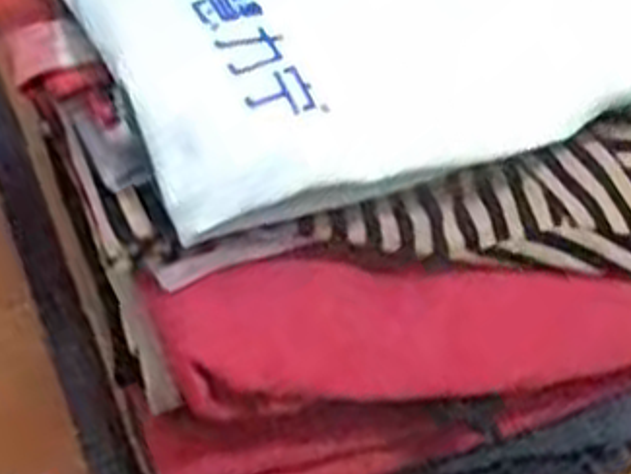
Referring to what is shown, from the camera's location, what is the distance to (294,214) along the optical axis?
1.317 feet

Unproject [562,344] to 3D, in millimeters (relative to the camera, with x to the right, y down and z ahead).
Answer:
(79, 35, 447)

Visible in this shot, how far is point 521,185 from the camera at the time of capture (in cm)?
43.3

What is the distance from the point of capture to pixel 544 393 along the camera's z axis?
0.47 m

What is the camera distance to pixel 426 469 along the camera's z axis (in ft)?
1.65

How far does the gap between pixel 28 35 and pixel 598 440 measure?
253mm

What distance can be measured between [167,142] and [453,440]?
0.518ft

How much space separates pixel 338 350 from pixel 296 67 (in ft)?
0.29

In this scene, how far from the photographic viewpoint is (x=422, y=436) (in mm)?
471

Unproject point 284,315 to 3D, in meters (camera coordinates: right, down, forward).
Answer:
(-0.009, 0.023, 0.424)

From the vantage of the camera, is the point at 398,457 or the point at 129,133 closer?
the point at 129,133

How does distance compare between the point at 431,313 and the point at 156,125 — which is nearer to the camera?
the point at 156,125

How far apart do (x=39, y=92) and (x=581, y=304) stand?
184 mm

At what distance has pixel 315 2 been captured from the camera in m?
0.42

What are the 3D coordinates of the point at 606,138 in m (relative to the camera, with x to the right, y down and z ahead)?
(0.094, -0.031, 0.446)

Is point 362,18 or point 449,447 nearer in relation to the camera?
point 362,18

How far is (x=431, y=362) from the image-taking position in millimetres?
435

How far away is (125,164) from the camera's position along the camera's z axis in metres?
0.41

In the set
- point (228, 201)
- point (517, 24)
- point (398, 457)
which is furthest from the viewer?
point (398, 457)

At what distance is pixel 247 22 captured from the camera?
1.323 ft

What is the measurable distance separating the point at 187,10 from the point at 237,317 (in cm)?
9.2

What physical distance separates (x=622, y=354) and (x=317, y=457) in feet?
0.35

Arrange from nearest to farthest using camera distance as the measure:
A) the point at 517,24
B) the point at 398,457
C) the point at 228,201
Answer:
the point at 228,201
the point at 517,24
the point at 398,457
